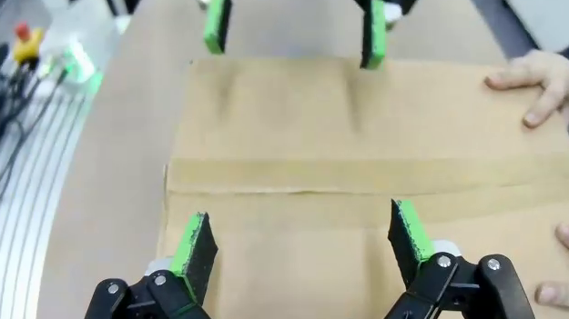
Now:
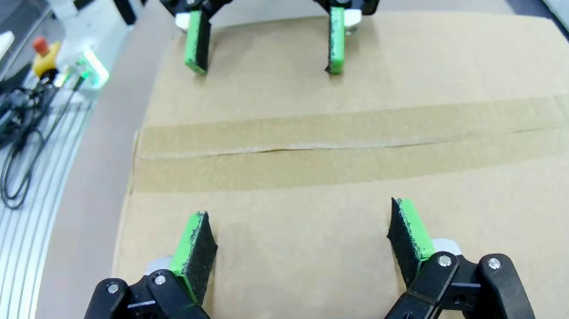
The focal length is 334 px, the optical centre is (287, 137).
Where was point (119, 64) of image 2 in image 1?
[113, 66]
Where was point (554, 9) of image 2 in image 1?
[528, 27]
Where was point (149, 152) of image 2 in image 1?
[178, 184]
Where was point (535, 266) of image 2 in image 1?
hidden
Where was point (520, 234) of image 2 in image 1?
hidden
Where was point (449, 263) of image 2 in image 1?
on the gripper
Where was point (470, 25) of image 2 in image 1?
[468, 75]
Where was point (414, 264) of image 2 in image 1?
on the gripper
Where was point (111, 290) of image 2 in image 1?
on the gripper
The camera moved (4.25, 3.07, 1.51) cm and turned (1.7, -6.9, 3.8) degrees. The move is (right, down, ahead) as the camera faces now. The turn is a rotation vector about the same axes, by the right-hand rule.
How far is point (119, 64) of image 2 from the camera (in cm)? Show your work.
Same point in image 1: (113, 66)
Lens distortion: too large to triangulate
Depth by eye ≈ 41.8 cm
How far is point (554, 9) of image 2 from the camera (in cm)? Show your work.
Same point in image 1: (528, 27)
Lens distortion: too large to triangulate
Depth by eye ≈ 157.4 cm
